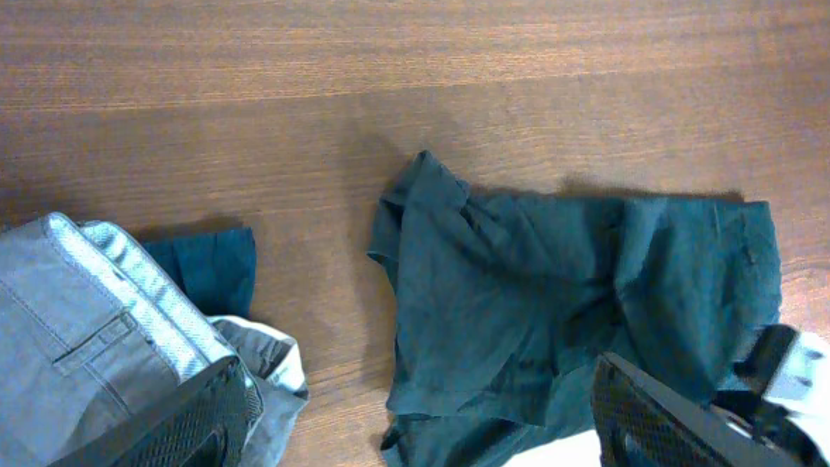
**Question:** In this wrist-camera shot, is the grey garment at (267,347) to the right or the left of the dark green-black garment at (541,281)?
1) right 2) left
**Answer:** 2

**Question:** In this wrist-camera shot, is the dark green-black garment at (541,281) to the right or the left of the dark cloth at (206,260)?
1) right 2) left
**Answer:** 1

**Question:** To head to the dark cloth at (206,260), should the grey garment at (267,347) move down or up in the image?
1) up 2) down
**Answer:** 1

